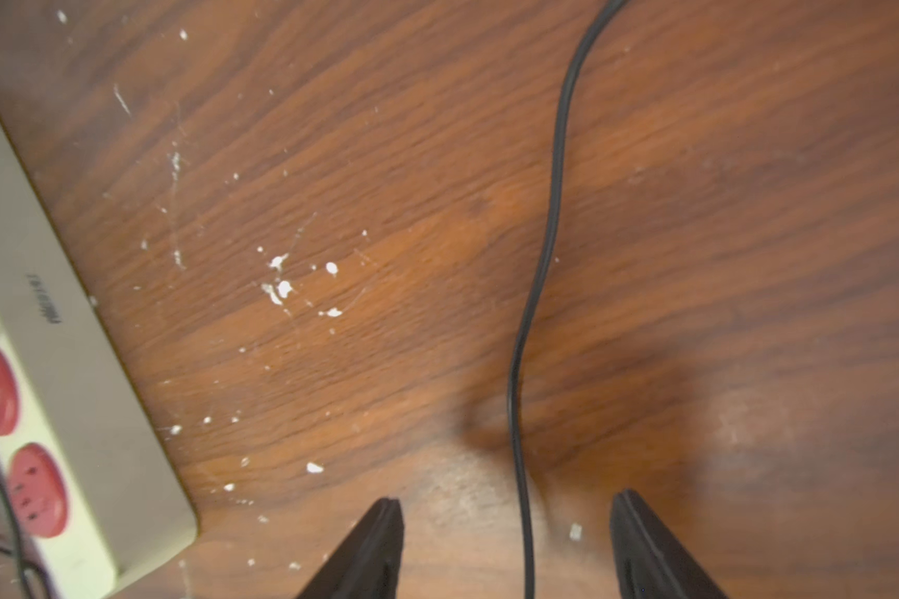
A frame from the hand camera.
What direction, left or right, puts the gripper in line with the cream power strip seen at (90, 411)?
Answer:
left
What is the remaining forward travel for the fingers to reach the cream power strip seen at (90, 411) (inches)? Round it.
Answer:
2
